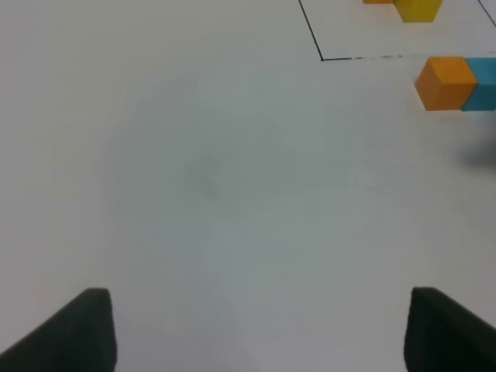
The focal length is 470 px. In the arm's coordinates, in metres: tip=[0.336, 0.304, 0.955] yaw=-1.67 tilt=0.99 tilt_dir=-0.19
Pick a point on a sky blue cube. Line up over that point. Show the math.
Sky blue cube: at (481, 84)
Spot straight below the gripper: below the image
Gap right in the image ~ 0.252 m
Gap up in the image ~ 0.298 m
Image right, in the arm's axes = (cos(yaw), sin(yaw)) = (cos(-1.67), sin(-1.67)) = (-0.099, -0.995)
Image up, in the arm's axes = (-sin(yaw), cos(yaw)) = (0.995, -0.099)
Move = gap right * image right + gap up * image up = 0.252 * (-0.099, -0.995) + 0.298 * (0.995, -0.099) = (0.272, -0.280) m
Target = tip + move = (0.336, 0.304) + (0.272, -0.280) = (0.608, 0.024) m
Length of the move = sqrt(0.272**2 + (-0.280)**2) = 0.390 m
Lined up before moving (within 0.02 m)? 0.390 >= 0.02, so no
